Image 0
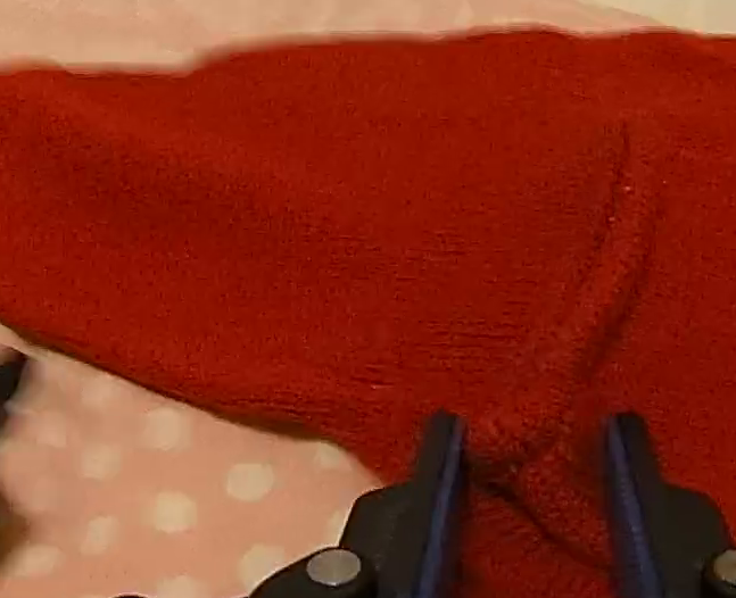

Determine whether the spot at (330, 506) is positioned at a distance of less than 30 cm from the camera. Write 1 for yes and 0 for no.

1

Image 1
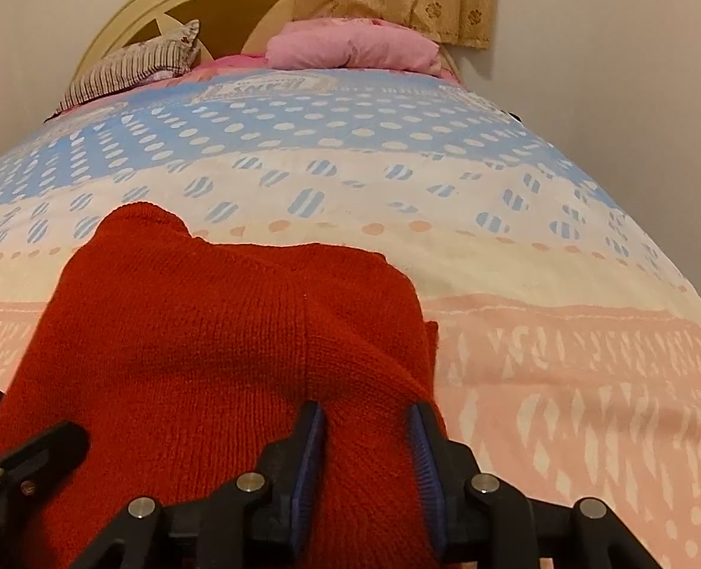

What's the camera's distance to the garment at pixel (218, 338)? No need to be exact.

approximately 12 cm

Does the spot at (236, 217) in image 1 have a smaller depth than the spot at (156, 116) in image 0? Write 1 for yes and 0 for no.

0

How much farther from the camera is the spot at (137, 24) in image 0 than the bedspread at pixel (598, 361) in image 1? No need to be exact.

12 cm

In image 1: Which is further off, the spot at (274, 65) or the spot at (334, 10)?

the spot at (334, 10)

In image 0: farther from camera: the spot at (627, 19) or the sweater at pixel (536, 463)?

the spot at (627, 19)

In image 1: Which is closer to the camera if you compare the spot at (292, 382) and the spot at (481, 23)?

the spot at (292, 382)

